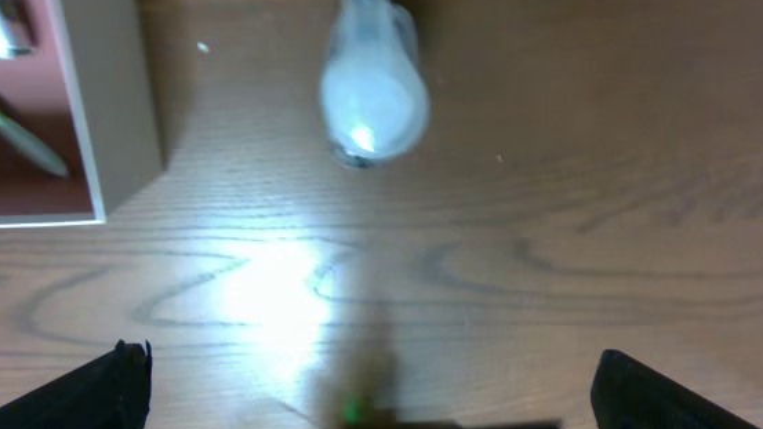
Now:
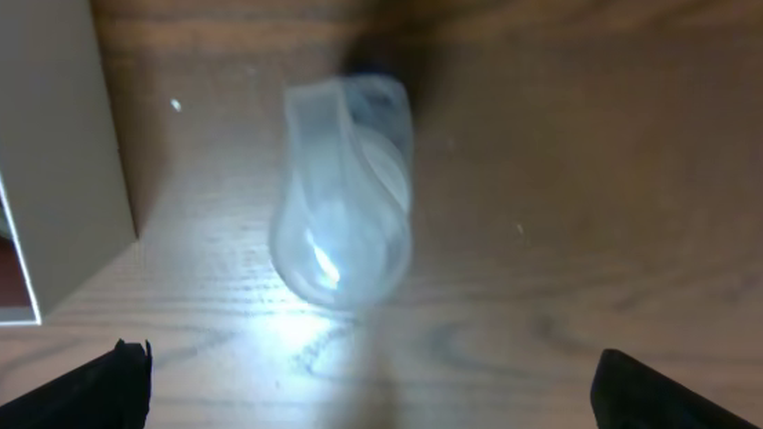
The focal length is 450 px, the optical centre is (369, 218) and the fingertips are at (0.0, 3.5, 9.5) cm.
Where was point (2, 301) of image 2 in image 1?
[60, 210]
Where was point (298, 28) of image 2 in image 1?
out of view
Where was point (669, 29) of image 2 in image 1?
out of view
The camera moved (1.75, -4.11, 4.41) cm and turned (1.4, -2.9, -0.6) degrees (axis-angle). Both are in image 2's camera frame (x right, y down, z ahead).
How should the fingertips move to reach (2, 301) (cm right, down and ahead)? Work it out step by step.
Match in image 1: (60, 210)
Lens distortion: small
With the camera's turn undone = (60, 210) rotated by (-1.4, 2.9, 0.6) degrees = (93, 218)
Parallax in x = 93 - 2 = 91 px
Pixels from centre = 93 - 369 = -276 px
Depth = (focal length * move right - pixels from centre * move ahead) / parallax = (450 * 1.75 - (-276) * 4.41) / 91 = (787.5 - (-1217.16)) / 91 = 2004.66 / 91 = 22.0 cm
Right of the camera ~ -18.2 cm
Down from the camera ~ 4.1 cm
Offset = (right, down, depth) - fingertips = (-18.2, 4.1, 22.0) - (0.0, 3.5, 9.5) = (-18.2, 0.6, 12.5) cm
Between the fingers? no
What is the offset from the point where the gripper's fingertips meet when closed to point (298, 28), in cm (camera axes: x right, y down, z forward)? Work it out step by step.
Match in image 1: out of view, so can't triangulate
Depth ~ 24.3 cm
Right of the camera ~ -3.9 cm
Down from the camera ~ -10.4 cm
Offset = (right, down, depth) - fingertips = (-3.9, -10.4, 24.3) - (0.0, 3.5, 9.5) = (-3.9, -13.9, 14.8) cm
Between the fingers? no
